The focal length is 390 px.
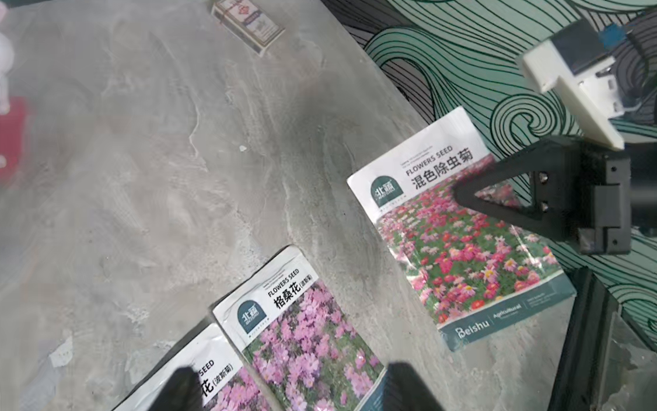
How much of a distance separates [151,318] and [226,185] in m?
0.140

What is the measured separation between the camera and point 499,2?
1.837 ft

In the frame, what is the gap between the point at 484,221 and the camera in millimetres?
332

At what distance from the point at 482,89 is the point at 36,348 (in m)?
0.641

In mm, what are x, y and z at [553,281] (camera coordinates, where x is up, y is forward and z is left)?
(-52, 333, -173)

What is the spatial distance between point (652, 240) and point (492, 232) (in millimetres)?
445

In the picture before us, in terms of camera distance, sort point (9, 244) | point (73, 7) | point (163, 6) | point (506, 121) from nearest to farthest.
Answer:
point (9, 244) < point (73, 7) < point (163, 6) < point (506, 121)

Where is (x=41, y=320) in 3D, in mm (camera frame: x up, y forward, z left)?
(-80, 289, 217)

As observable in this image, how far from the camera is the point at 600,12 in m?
0.509

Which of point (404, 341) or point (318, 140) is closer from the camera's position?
point (404, 341)

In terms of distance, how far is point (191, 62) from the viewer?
1.461 ft

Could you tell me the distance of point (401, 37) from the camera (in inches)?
26.02

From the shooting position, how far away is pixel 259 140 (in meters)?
0.453

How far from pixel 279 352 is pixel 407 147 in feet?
0.681

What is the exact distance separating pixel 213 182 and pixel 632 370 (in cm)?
63.8

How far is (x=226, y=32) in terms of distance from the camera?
49.4cm

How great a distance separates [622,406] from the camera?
0.585 metres

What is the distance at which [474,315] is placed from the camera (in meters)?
0.345

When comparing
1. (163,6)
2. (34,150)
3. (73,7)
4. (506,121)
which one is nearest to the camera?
(34,150)

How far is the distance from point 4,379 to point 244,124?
0.300 m

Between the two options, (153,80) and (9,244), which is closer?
(9,244)

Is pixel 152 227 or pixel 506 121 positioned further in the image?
pixel 506 121

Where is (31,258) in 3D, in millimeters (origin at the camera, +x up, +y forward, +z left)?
(-39, 297, 237)
